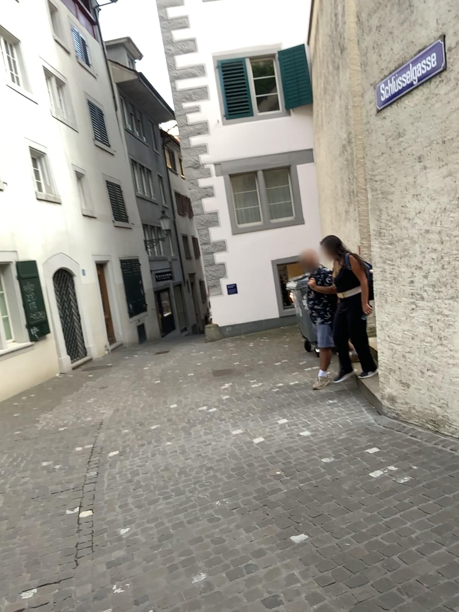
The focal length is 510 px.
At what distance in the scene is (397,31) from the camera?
12.0 feet

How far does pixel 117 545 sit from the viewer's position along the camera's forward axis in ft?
10.4

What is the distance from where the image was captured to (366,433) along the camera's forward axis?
412cm

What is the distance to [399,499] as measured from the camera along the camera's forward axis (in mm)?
2875

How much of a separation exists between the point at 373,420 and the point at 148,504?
1.98m

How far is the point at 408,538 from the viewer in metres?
2.46

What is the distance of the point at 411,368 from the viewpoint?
3.92 meters

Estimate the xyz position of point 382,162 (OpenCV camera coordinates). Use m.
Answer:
(1.20, -1.07, 3.99)

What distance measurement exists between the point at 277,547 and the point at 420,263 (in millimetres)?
2172

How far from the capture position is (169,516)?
340cm

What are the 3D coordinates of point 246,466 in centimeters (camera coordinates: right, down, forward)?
(14, 131, 401)

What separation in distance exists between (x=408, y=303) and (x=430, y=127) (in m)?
1.27

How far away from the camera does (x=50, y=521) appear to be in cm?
379

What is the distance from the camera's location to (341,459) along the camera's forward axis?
370cm

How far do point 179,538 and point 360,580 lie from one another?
48.5 inches

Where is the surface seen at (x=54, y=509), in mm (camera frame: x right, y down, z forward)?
(-1361, 1648, 4008)
